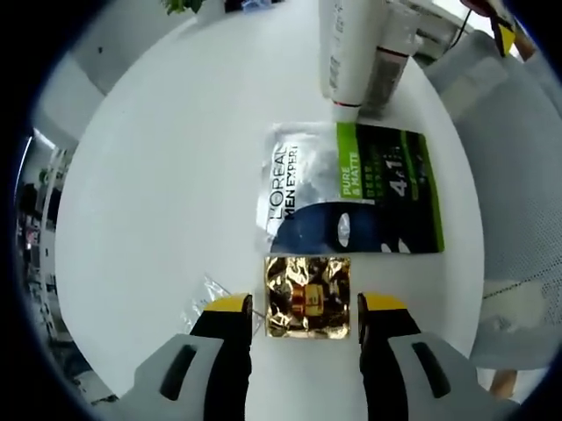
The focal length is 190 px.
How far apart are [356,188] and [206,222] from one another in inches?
4.97

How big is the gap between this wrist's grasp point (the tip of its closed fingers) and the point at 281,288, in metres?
0.012

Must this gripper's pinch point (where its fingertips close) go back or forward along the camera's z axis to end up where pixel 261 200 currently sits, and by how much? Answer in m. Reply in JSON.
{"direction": "forward", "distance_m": 0.021}

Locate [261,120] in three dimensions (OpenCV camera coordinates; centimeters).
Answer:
(-3.8, -9.5, 16.5)

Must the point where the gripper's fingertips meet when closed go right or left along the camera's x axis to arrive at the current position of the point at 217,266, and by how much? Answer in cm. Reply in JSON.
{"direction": "left", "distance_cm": 6.3}

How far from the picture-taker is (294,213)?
14.0cm

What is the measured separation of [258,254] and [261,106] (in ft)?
0.493

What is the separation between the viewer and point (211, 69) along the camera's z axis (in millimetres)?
207

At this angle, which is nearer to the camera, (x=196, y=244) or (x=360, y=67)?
(x=360, y=67)

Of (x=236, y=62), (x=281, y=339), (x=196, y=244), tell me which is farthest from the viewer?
(x=236, y=62)

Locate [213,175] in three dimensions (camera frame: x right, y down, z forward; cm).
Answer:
(-7.8, -3.7, 15.5)

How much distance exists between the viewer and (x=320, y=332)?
11.9cm

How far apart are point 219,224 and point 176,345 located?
106mm

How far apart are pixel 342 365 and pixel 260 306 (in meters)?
0.084

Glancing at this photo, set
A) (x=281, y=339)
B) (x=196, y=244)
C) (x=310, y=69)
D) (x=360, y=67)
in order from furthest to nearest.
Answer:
(x=310, y=69), (x=196, y=244), (x=281, y=339), (x=360, y=67)

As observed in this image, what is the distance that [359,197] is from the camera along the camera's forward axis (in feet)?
0.454

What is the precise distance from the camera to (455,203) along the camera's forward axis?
13.3 centimetres

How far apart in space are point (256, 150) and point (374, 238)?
0.405ft

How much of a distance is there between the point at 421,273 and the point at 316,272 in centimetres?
8.7

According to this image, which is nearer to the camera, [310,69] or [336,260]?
[336,260]

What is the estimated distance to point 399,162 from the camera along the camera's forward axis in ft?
0.472

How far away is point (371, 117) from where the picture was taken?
0.159 metres

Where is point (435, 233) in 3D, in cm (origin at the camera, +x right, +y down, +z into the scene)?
(11.6, 1.5, 12.8)

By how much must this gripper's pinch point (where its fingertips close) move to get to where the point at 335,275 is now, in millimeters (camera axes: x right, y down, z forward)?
(29, -7, 4)

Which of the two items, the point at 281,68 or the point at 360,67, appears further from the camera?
the point at 281,68

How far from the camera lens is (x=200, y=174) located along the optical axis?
156 mm

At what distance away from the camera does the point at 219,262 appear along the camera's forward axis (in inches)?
5.37
